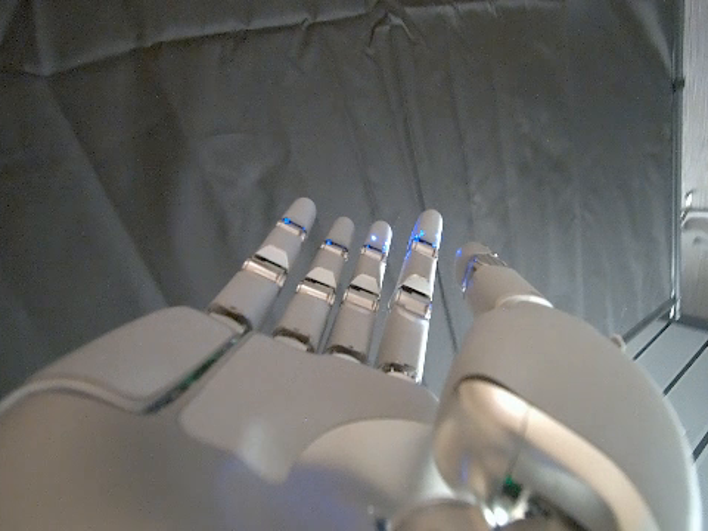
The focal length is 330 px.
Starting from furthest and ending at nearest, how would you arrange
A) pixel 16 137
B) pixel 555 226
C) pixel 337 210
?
pixel 555 226 → pixel 337 210 → pixel 16 137

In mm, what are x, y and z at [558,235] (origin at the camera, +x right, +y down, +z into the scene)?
(438, -59, 672)

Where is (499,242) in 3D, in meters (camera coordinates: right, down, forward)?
(0.278, -0.040, 0.605)

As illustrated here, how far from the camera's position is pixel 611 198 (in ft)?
2.416

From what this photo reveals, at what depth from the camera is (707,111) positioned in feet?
4.580

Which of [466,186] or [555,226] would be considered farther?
[555,226]

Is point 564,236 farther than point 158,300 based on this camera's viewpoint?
Yes

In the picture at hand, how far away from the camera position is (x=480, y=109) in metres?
0.556

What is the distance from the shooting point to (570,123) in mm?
648

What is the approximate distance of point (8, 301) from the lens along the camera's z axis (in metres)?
0.344

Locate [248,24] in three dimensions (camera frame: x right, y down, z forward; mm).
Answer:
(-125, -267, 408)

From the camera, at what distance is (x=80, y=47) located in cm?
34.5

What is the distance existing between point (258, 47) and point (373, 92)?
159 mm

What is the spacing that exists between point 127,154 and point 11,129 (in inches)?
3.45

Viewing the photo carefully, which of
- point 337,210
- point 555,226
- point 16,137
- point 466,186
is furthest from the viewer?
point 555,226

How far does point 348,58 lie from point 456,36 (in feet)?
0.650

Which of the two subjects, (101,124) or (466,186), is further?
(466,186)

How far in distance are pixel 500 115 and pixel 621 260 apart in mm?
522

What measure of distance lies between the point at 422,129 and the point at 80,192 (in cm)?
44.0

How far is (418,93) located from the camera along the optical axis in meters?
0.507

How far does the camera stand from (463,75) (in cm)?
53.8

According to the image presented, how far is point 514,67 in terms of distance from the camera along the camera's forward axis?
576 millimetres

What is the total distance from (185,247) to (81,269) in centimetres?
9.8
